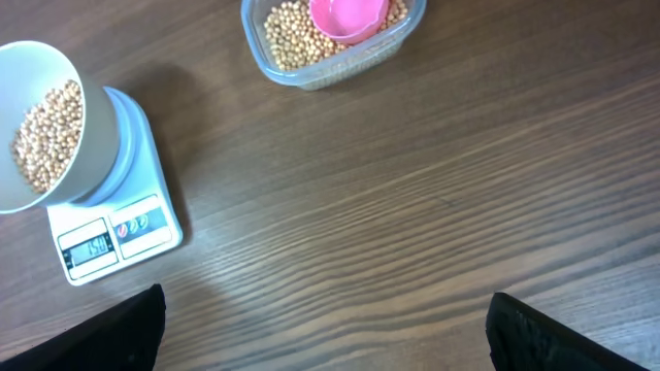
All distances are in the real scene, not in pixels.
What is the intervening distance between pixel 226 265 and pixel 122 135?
0.181 metres

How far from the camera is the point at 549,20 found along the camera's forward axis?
0.324 m

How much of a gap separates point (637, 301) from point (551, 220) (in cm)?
9.2

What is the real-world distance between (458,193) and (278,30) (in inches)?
9.47

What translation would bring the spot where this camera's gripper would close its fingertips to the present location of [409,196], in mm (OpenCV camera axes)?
(83, -24, 237)

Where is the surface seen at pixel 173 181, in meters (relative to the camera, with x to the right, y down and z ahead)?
(-0.178, -0.004, 0.388)

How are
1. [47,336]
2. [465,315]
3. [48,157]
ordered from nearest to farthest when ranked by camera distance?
[465,315], [48,157], [47,336]

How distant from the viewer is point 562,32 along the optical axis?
0.320 metres

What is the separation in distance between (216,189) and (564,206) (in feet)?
1.148

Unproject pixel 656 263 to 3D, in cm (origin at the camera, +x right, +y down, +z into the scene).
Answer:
(28.1, 6.7, 28.3)

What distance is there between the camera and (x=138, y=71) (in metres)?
0.418

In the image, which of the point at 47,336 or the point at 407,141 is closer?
the point at 407,141

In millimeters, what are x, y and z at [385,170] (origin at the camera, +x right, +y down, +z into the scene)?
(59, -15, 340)

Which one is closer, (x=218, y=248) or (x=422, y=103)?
(x=422, y=103)

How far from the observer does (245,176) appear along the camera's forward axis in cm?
37.1

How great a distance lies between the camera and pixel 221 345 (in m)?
0.354

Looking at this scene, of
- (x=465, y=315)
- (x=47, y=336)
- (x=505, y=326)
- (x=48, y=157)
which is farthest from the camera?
(x=47, y=336)

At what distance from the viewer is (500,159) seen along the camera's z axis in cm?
31.8

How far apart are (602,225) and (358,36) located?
0.277 meters

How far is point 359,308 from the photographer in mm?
329

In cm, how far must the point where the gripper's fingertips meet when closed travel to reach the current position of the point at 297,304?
26.4

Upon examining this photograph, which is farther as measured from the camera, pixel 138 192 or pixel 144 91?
pixel 144 91

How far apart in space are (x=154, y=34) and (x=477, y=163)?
16.31 inches

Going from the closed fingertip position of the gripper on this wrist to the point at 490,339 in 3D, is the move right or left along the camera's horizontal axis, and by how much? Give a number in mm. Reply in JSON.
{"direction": "right", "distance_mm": 46}

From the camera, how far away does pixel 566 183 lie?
0.304m

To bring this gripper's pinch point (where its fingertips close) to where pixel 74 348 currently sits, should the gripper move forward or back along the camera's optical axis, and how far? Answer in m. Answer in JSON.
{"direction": "back", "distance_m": 0.033}

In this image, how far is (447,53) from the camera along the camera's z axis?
34.1 centimetres
